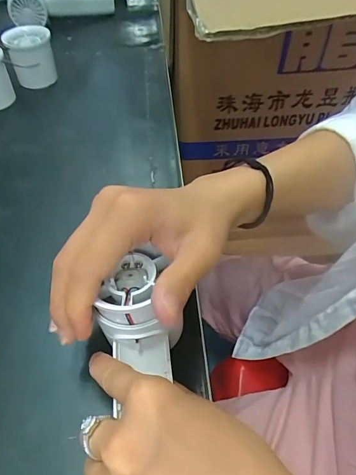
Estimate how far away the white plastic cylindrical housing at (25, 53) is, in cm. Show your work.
Opposite edges: (25, 25), (36, 89)
True size ≈ 7.9 cm
Size in the image = sqrt((36 - 25)^2 + (89 - 25)^2) = 65 px
Focal length ≈ 360 px
Depth = focal length * true size / size in the image = 360 * 7.9 / 65 = 43.8 cm
